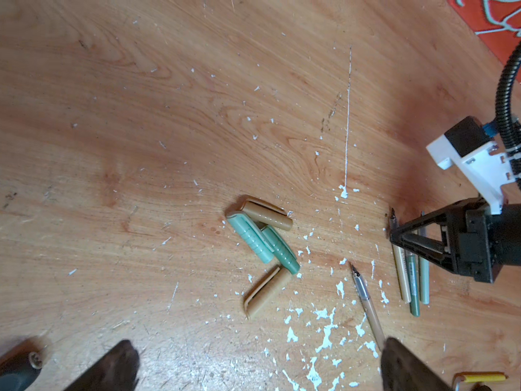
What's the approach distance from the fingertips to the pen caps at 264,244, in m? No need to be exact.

0.14 meters

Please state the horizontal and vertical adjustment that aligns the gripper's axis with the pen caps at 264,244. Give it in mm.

right: 12 millimeters and down: 44 millimeters

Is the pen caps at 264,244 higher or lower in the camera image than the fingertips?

higher

